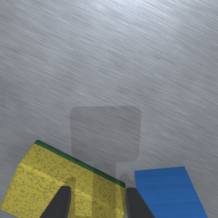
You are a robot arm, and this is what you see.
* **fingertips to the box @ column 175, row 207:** 0.06 meters
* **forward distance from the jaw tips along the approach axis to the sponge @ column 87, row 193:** 0.02 meters
